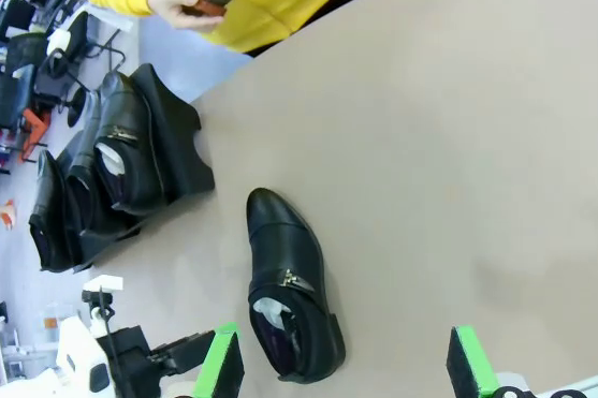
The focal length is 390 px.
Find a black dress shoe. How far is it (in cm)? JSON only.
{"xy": [294, 325], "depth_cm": 44.3}
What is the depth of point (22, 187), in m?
3.21
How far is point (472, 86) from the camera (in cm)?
44.5
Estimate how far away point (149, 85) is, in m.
0.55
